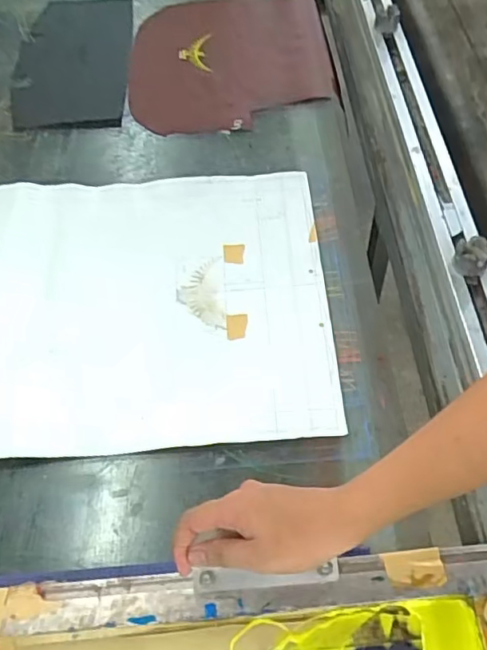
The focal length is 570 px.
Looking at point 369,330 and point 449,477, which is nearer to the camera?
point 449,477

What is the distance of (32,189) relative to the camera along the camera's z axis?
79.3 cm

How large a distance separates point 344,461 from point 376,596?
5.21 inches

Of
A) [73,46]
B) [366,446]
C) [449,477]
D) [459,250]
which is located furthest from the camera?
[73,46]

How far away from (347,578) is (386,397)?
0.647ft

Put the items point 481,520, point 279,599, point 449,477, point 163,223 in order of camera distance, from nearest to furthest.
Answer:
point 449,477 < point 279,599 < point 481,520 < point 163,223

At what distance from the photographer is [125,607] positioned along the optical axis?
17.97 inches

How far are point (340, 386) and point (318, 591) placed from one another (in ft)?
0.698

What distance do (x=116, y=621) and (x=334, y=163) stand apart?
63.0cm

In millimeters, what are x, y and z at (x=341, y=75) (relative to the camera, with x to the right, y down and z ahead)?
(164, -415, 963)

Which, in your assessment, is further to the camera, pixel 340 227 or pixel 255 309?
pixel 340 227

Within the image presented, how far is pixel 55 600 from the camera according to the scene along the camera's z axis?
1.520ft

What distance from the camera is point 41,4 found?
119.0cm

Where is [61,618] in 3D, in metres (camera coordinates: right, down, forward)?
(-0.146, 0.236, 0.454)

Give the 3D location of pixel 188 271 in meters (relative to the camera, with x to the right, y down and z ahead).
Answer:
(-0.066, -0.065, 0.701)

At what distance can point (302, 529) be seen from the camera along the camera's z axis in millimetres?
394

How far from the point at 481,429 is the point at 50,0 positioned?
1.239 meters

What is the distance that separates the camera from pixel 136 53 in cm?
96.0

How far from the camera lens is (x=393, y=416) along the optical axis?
0.572m

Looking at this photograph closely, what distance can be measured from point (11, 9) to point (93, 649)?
1.189 metres

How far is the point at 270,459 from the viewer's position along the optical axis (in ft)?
1.804

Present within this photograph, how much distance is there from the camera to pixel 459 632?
1.468 feet

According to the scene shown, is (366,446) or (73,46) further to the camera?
(73,46)
